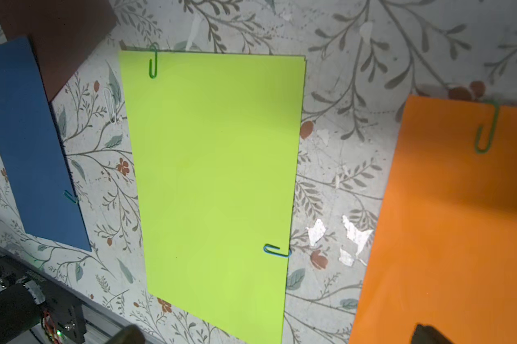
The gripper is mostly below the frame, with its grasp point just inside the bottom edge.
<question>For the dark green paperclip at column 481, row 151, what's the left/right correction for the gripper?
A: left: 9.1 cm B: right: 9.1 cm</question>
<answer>B: right: 9.1 cm</answer>
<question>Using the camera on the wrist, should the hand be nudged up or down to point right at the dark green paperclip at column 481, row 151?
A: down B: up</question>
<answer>B: up</answer>
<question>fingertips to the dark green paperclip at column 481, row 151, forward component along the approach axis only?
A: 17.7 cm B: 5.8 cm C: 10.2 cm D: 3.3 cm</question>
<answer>B: 5.8 cm</answer>
